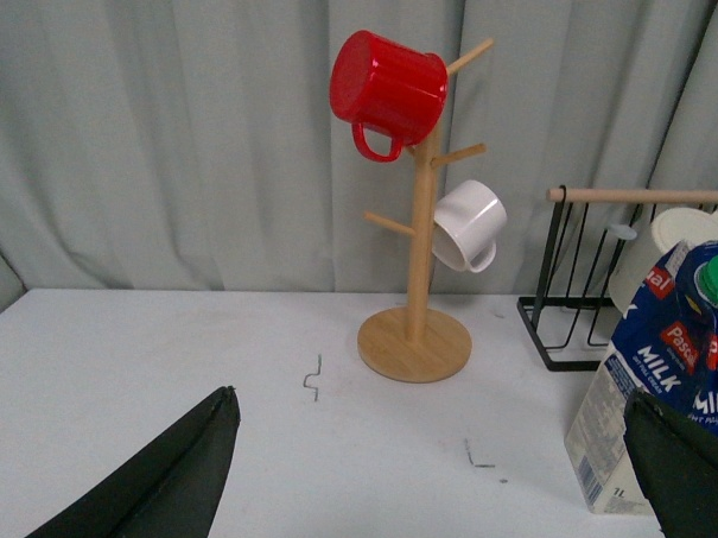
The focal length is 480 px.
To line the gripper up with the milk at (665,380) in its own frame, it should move 182mm to the right and 138mm down.
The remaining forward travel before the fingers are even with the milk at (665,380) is 164mm.
